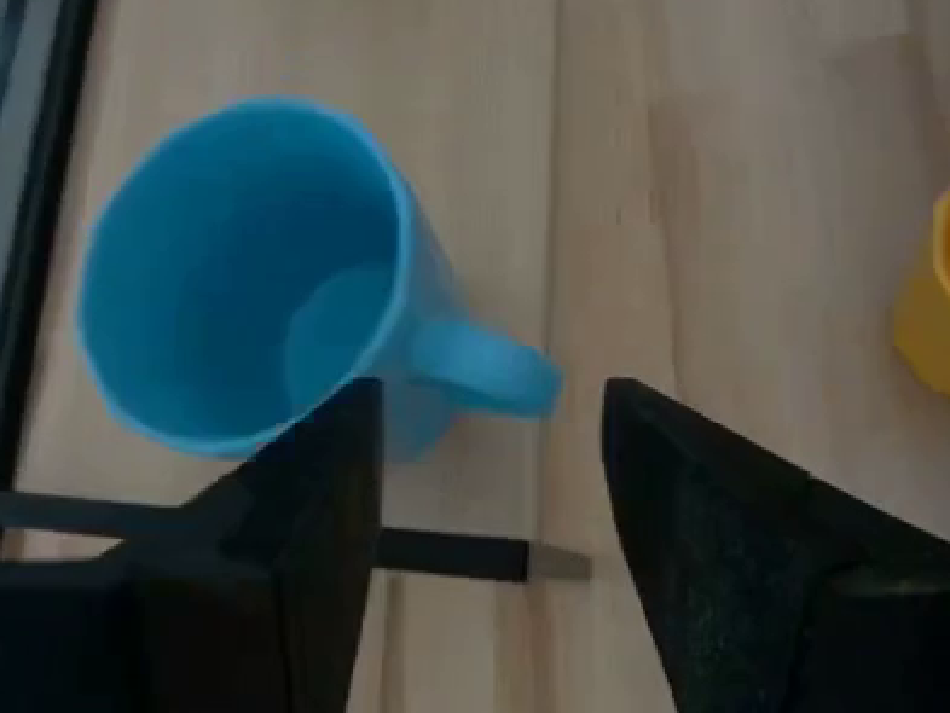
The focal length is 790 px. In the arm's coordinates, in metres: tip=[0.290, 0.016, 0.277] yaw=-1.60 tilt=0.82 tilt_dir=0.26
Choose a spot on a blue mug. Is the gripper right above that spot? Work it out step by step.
Blue mug: pixel (250, 303)
Spot straight below the gripper: (640, 571)
Gap right in the picture: about -0.097 m
Gap up in the picture: about 0.066 m
Picture right, in the arm's axes = (cos(yaw), sin(yaw)) = (cos(-1.60), sin(-1.60)) = (-0.029, -1.000)
Picture up, in the arm's axes = (-sin(yaw), cos(yaw)) = (1.000, -0.029)
Move = gap right * picture right + gap up * picture up = -0.097 * (-0.029, -1.000) + 0.066 * (1.000, -0.029) = (0.069, 0.095) m
New position = tip + move = (0.290, 0.016) + (0.069, 0.095) = (0.359, 0.111) m
Length of the move = sqrt(0.069^2 + 0.095^2) = 0.117 m
Lined up (within 0.02 m)? 0.117 >= 0.02, so no
